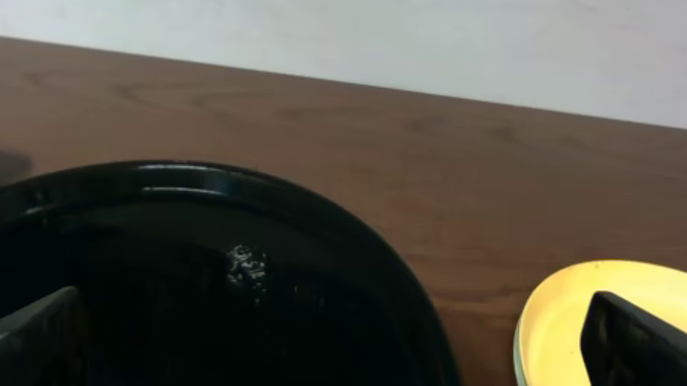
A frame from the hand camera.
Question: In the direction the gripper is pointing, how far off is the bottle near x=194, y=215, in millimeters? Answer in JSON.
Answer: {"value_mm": null}

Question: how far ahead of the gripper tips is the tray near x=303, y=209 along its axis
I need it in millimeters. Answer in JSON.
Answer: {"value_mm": 249}

